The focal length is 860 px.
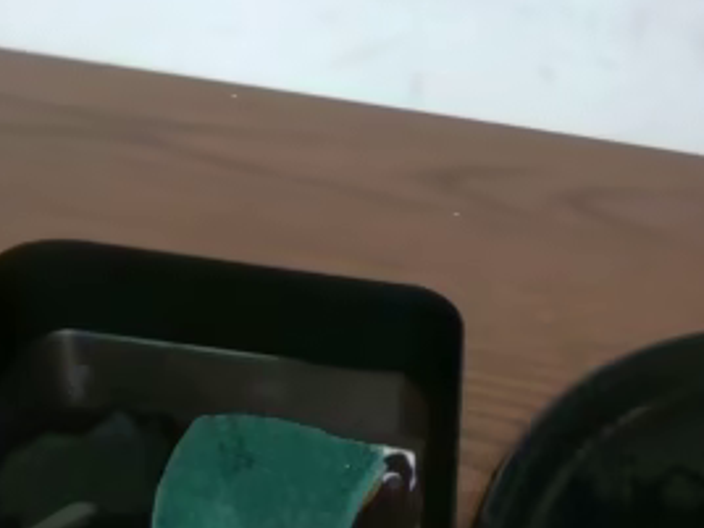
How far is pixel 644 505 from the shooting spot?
12.12 inches

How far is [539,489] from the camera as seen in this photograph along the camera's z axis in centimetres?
30.8

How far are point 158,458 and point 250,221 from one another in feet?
0.559

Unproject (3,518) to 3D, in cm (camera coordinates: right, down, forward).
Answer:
(-11.4, 8.4, 29.8)

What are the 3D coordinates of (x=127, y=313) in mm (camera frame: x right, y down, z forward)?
(-93, 21, 373)

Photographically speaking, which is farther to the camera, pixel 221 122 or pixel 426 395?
pixel 221 122

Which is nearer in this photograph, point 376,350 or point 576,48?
point 376,350

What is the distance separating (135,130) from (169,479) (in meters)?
0.315

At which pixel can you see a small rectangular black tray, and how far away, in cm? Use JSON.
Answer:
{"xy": [237, 277], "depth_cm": 35.7}

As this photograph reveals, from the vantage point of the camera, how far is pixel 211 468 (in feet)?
0.906

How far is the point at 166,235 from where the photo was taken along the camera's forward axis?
449 mm

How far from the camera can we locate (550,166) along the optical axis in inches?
21.46

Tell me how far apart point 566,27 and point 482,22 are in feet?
0.181

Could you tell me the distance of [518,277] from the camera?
43.6cm

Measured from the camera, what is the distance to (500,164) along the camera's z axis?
0.543 metres

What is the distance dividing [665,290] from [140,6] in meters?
0.389

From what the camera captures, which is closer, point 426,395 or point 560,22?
point 426,395

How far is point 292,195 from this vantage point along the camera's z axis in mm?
491
